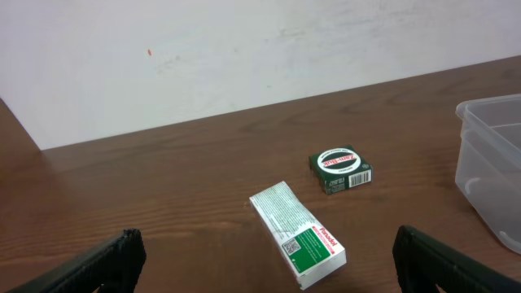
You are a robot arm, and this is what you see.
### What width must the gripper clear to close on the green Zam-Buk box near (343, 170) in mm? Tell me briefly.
Something like 65 millimetres.

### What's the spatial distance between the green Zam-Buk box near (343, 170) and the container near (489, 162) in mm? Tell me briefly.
approx 144 millimetres

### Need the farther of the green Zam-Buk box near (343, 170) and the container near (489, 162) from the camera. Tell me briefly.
My answer is the green Zam-Buk box.

